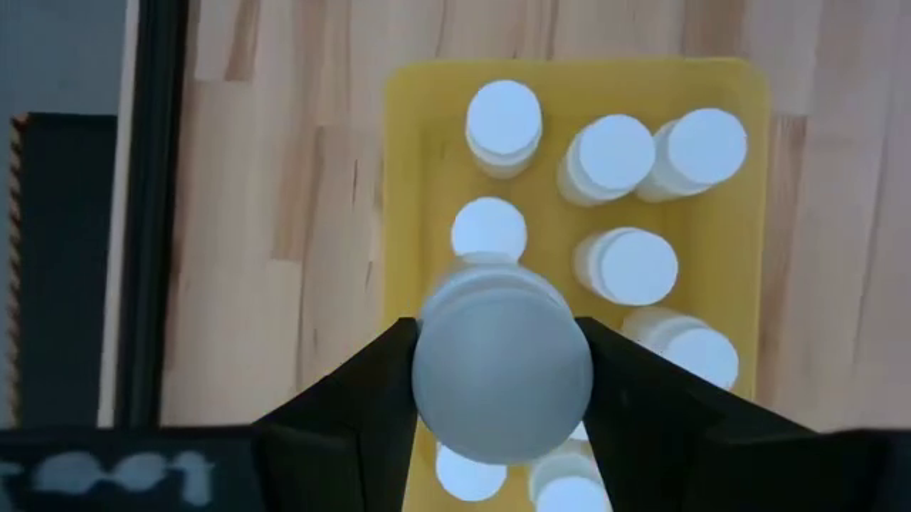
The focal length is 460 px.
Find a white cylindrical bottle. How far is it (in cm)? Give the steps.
Position in the image: (701, 141)
Edge pixels: (671, 121), (704, 190)
Size in the image = sqrt((704 - 671)**2 + (190 - 121)**2) = 76 px
Physical size ~ 3.6 cm
Distance from the camera = focal length * physical size / size in the image = 460 * 3.6 / 76 = 21.8 cm
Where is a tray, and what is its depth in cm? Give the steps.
Position in the image: (649, 90)
Edge pixels: (384, 215), (761, 229)
Size in the image = sqrt((761 - 384)**2 + (229 - 215)**2) = 377 px
Physical size ~ 20.8 cm
Distance from the camera = focal length * physical size / size in the image = 460 * 20.8 / 377 = 25.4 cm
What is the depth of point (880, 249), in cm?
27.4
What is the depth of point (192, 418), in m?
0.317
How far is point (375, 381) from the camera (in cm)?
7.2
